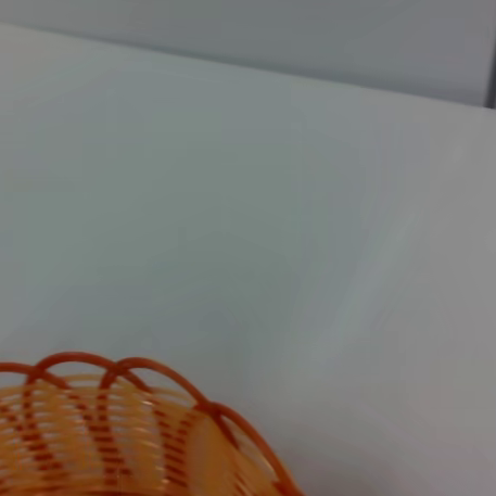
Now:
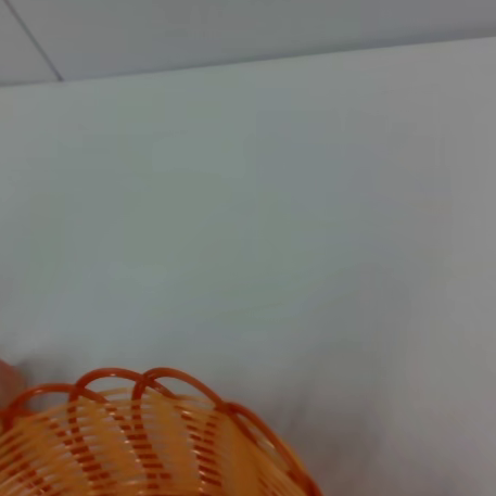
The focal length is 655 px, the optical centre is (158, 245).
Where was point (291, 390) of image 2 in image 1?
[75, 320]
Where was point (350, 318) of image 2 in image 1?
[139, 274]
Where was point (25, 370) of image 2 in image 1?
out of view
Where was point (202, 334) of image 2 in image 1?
[20, 264]
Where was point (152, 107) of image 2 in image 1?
[44, 66]
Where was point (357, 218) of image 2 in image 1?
[174, 199]
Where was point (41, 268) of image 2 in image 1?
out of view
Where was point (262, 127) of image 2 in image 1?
[129, 108]
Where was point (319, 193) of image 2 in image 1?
[153, 173]
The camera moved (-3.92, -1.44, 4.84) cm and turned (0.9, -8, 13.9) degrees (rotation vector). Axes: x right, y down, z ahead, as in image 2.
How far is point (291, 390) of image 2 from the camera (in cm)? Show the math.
In image 1: (75, 320)
Lens distortion: small
Without the rotation = (75, 320) rotated by (-0.9, 8, -13.9) degrees = (187, 337)
Disparity in x = 187 - 291 = -104 px
Pixels from centre = 187 - 158 = 29 px
Depth = (focal length * move right - pixels from centre * move ahead) / disparity = (655 * (-3.92) - 29 * 4.84) / (-104) = (-2567.6 - 140.36) / (-104) = -2707.96 / (-104) = 26.0 cm
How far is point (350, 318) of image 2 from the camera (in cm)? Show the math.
In image 1: (139, 274)
Lens distortion: small
Without the rotation = (139, 274) rotated by (-0.9, 8, -13.9) degrees = (239, 277)
Disparity in x = 239 - 350 = -111 px
Pixels from centre = 239 - 158 = 81 px
Depth = (focal length * move right - pixels from centre * move ahead) / disparity = (655 * (-3.92) - 81 * 4.84) / (-111) = (-2567.6 - 392.04) / (-111) = -2959.64 / (-111) = 26.7 cm
